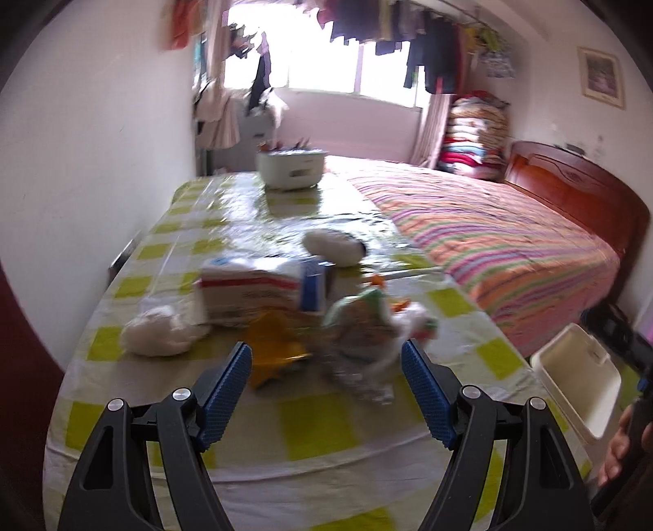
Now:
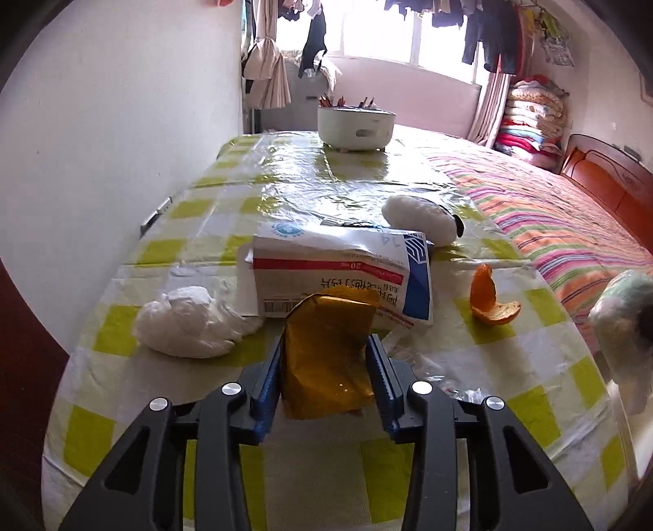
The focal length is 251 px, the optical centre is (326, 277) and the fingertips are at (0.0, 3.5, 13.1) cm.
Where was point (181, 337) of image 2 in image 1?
[154, 341]
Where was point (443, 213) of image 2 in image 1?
[347, 239]
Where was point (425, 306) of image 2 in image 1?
[314, 304]
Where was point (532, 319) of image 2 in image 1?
[434, 313]
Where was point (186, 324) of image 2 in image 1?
[157, 332]
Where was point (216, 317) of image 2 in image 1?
[178, 326]
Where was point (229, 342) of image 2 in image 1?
[188, 343]
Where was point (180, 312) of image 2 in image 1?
[153, 323]
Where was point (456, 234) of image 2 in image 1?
[361, 255]
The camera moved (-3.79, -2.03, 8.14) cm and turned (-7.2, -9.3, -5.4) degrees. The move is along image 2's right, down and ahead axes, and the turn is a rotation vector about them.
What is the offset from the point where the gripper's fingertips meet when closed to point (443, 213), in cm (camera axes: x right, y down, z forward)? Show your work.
Match in image 1: (347, 239)
Lens distortion: too large to triangulate
Depth ≈ 25.5 cm
Right of the camera ≈ 13.3 cm
Down from the camera ≈ -7.3 cm
Offset = (right, down, depth) - fingertips = (13.3, -7.3, 25.5) - (0.0, 3.5, 13.1) = (13.3, -10.8, 12.4) cm
Is that point where the fingertips would close? no
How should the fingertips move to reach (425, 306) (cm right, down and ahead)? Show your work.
Match in image 1: (314, 304)
Lens distortion: too large to triangulate
Depth ≈ 16.0 cm
Right of the camera ≈ 6.7 cm
Down from the camera ≈ 2.0 cm
Offset = (right, down, depth) - fingertips = (6.7, 2.0, 16.0) - (0.0, 3.5, 13.1) = (6.7, -1.5, 2.9) cm
Is that point where the fingertips would close? no
